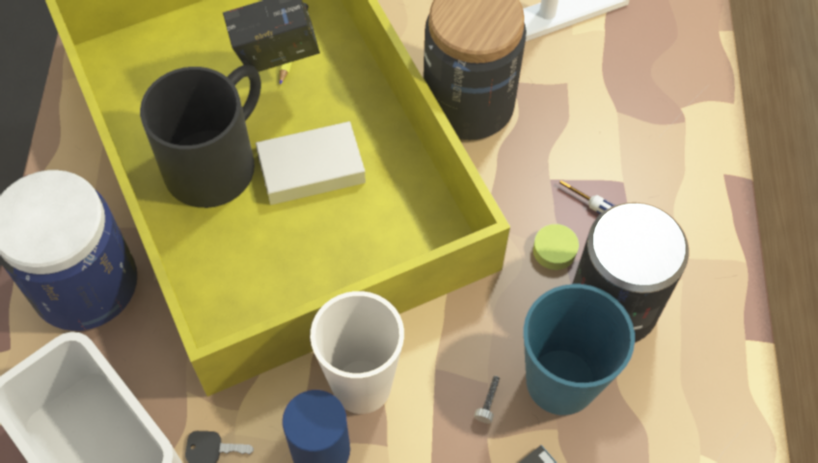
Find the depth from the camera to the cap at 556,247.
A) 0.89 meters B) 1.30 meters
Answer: A)
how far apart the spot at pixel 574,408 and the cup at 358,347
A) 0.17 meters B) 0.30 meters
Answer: A)
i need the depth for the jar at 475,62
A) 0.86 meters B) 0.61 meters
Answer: A)
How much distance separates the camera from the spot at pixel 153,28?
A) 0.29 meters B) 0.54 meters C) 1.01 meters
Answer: C)
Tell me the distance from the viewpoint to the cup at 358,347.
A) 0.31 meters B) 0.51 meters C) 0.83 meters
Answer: C)
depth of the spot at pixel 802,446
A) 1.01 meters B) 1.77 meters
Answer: A)
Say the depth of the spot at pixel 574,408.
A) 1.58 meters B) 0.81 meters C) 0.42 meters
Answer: B)
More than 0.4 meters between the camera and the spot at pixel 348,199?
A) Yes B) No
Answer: A)
